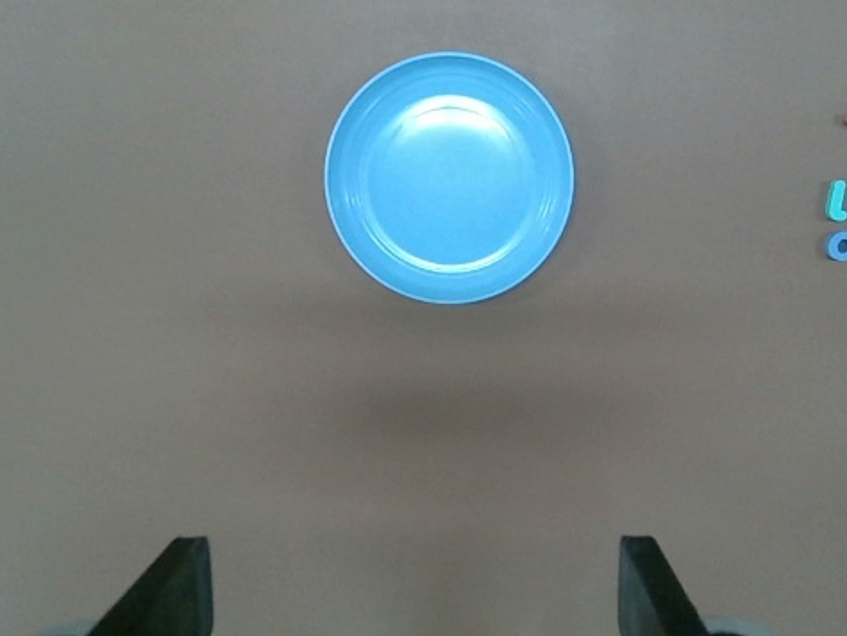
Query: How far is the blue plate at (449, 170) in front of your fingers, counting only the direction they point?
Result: 411 mm in the pointing direction.
